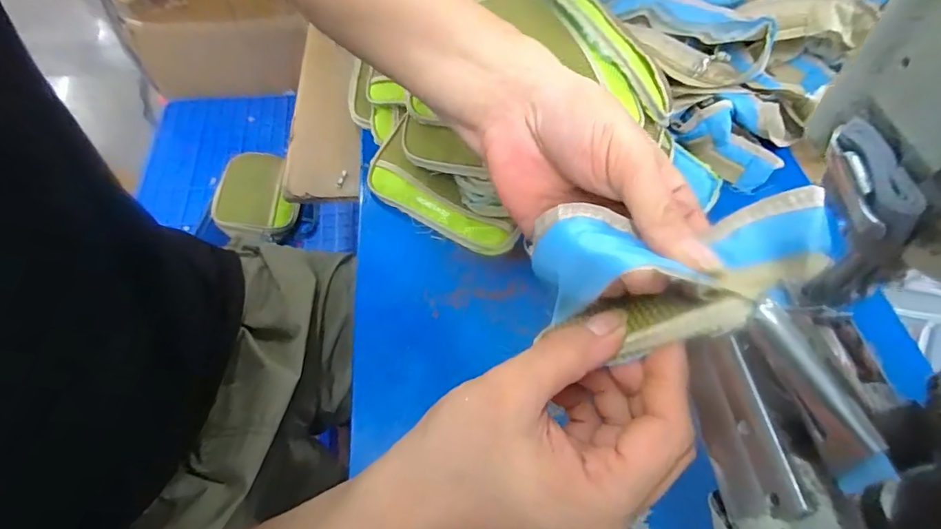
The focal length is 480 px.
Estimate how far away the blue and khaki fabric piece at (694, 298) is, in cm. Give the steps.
Opposite edges: (532, 269), (830, 247)
Real size: about 13.2 cm
Size in the image = sqrt((830 - 532)^2 + (269 - 247)^2) = 299 px
Distance = focal length * real size / size in the image = 480 * 13.2 / 299 = 21.2 cm
